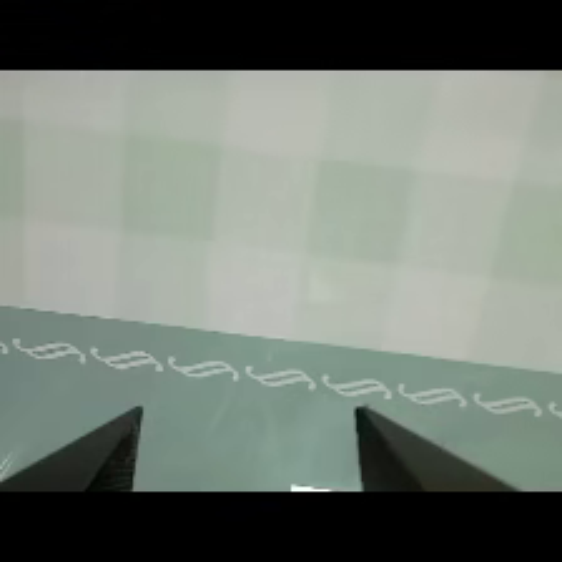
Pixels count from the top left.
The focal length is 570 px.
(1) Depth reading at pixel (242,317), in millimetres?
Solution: 257 mm.
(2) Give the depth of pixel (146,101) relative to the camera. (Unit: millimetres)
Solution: 228 mm.
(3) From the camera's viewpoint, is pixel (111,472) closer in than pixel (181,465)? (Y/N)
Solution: Y.
